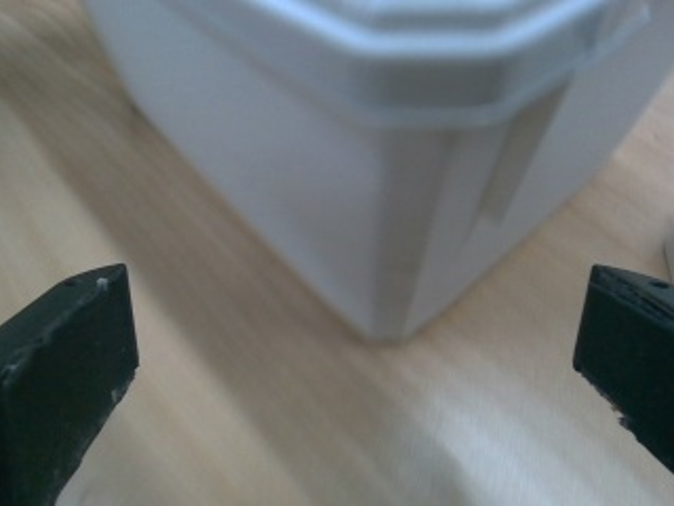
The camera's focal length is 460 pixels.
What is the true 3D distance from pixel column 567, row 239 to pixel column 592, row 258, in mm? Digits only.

12

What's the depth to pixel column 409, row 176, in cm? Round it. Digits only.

10

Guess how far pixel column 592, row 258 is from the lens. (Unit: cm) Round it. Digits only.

19

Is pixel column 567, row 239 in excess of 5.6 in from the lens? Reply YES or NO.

YES.

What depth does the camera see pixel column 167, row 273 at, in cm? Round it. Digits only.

20

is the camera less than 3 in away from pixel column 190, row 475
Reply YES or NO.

NO.

